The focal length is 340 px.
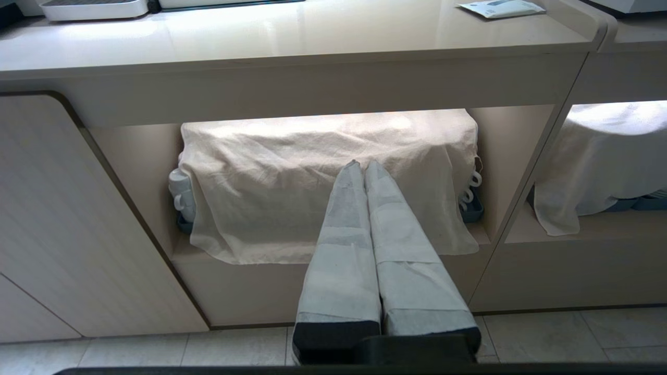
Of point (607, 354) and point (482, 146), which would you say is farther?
point (607, 354)

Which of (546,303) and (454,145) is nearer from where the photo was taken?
(454,145)

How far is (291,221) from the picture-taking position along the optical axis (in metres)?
0.856

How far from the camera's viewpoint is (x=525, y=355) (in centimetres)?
104.1

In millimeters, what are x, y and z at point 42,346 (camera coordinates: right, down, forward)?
(-970, 521, 1098)

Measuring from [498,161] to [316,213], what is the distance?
0.450 meters

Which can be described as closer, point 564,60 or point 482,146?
point 564,60

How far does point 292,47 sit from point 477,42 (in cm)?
28.0

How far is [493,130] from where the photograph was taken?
2.616 feet

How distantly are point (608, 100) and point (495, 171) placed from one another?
26.5cm

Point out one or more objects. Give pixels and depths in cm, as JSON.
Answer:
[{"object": "white cloth", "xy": [292, 182], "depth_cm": 82.1}]

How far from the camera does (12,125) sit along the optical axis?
0.541 m

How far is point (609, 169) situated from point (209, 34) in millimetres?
934

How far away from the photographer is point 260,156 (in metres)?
0.834

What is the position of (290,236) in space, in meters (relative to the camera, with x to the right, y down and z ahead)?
(-0.115, 0.120, 0.863)

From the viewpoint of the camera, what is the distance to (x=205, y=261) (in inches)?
33.31

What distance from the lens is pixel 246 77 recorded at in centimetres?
51.1

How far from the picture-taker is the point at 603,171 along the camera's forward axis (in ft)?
2.645
